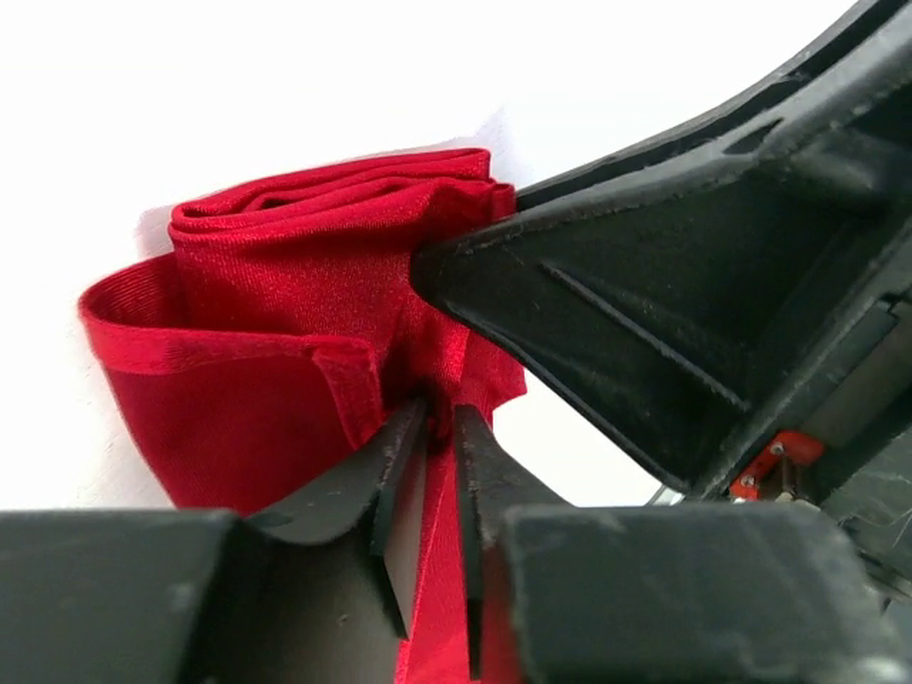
The distance from the fingertips to the cloth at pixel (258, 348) is 54 mm.
